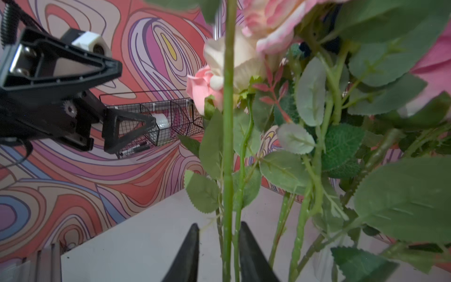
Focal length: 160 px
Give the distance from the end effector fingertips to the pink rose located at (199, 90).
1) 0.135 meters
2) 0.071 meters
1
